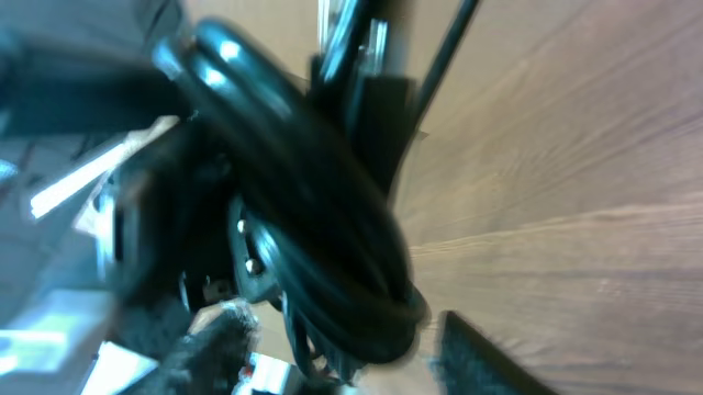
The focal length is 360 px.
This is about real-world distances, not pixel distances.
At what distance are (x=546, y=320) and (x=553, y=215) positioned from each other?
141mm

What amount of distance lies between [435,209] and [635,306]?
1.747 feet

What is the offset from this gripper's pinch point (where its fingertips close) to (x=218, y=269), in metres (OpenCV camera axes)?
(-0.072, 0.006, 0.103)

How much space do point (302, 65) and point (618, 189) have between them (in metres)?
0.83

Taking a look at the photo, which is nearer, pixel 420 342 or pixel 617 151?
pixel 617 151

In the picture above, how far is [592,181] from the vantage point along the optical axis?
44.1 centimetres

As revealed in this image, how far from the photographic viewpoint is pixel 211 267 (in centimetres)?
19.7

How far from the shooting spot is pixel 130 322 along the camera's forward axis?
261mm

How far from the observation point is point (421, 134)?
112.8 centimetres

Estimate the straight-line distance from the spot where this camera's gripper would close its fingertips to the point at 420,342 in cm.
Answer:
67.5

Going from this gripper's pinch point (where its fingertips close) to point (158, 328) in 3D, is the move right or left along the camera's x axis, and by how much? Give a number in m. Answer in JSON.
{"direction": "left", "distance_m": 0.140}

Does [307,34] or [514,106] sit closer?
[514,106]

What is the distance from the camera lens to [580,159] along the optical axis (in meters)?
0.47

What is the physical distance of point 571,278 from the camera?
1.380 ft

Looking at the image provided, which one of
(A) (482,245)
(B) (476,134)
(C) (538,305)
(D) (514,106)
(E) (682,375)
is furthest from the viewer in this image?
(B) (476,134)

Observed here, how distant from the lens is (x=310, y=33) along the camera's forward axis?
87.3 centimetres

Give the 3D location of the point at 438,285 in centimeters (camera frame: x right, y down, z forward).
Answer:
(18.1, 18.1, 71.5)

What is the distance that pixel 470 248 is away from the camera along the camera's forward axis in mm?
652

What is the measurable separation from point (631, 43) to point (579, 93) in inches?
3.22

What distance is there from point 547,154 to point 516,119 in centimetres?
14.0

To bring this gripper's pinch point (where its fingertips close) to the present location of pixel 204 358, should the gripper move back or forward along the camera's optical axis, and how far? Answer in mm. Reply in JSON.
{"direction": "back", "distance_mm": 25}

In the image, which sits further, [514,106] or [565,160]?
[514,106]

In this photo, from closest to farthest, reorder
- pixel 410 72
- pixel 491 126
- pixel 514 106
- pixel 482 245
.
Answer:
pixel 482 245 → pixel 514 106 → pixel 491 126 → pixel 410 72

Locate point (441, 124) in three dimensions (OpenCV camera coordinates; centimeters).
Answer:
(26.5, -20.5, 102.6)

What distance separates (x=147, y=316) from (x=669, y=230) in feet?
1.51

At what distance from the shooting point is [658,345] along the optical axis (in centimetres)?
31.1

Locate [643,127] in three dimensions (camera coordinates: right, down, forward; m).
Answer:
(0.333, -0.077, 0.400)
